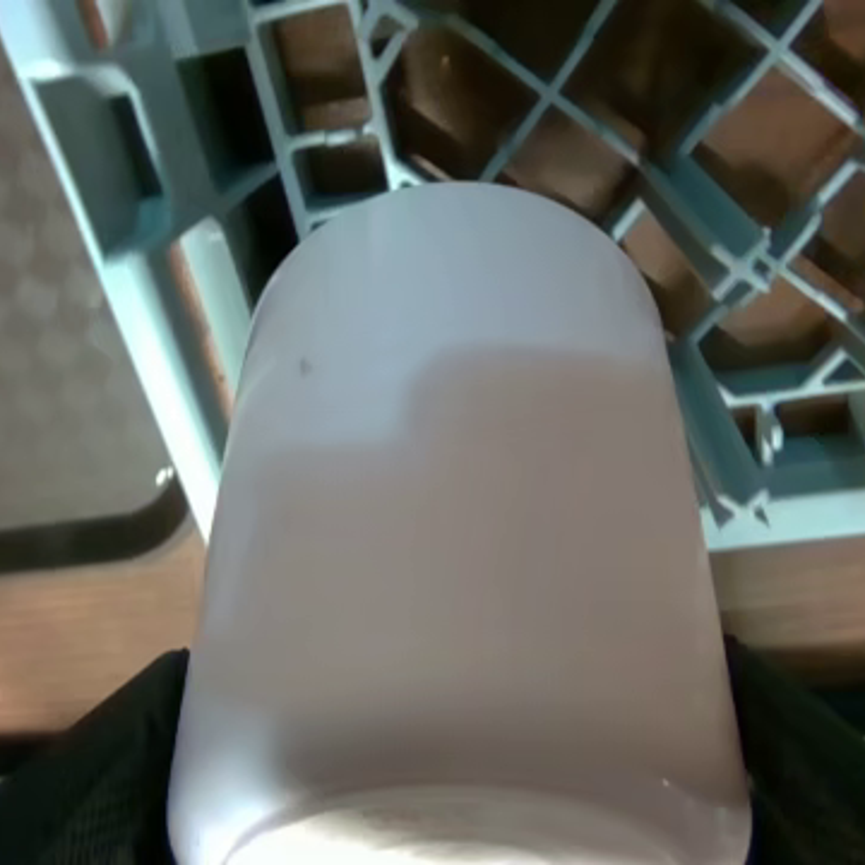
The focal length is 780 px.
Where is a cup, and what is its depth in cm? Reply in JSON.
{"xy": [452, 529], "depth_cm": 7.5}
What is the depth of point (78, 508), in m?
0.29
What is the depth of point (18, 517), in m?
0.29
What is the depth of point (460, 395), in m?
0.09
